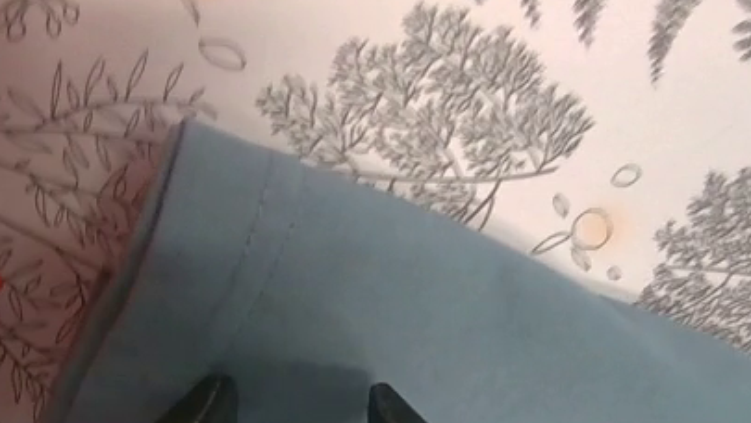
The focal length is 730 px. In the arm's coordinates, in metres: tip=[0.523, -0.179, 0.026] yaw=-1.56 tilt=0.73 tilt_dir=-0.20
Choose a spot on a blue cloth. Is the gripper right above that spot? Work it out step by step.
Blue cloth: at (290, 279)
Spot straight below the gripper: (294, 394)
Offset right in the picture ≈ -0.002 m
Offset up in the picture ≈ 0.024 m
Picture right, in the arm's axes = (cos(yaw), sin(yaw)) = (cos(-1.56), sin(-1.56)) = (0.011, -1.000)
Picture up, in the arm's axes = (-sin(yaw), cos(yaw)) = (1.000, 0.011)
Move = offset right × picture right + offset up × picture up = -0.002 × (0.011, -1.000) + 0.024 × (1.000, 0.011) = (0.024, 0.002) m
Target = tip + move = (0.523, -0.179) + (0.024, 0.002) = (0.547, -0.177) m
Length of the move = √(0.024² + 0.002²) = 0.024 m
Lined up (within 0.02 m)? 0.024 ≥ 0.02, so no
